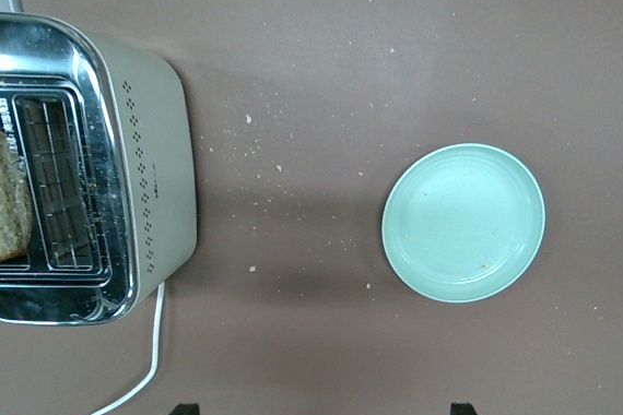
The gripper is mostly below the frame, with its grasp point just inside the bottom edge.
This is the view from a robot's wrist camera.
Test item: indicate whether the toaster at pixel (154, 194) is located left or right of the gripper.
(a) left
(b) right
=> a
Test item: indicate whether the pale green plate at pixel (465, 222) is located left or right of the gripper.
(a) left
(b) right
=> b
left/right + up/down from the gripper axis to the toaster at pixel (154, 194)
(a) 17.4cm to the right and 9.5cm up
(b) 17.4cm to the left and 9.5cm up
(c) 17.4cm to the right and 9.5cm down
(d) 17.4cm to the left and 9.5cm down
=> b
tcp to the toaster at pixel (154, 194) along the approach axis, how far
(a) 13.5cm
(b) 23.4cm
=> b
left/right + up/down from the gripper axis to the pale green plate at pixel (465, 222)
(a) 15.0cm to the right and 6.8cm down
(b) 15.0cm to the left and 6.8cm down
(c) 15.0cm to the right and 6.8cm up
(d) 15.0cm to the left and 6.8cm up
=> c
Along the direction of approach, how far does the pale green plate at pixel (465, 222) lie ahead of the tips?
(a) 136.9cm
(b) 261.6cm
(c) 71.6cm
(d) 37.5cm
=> d
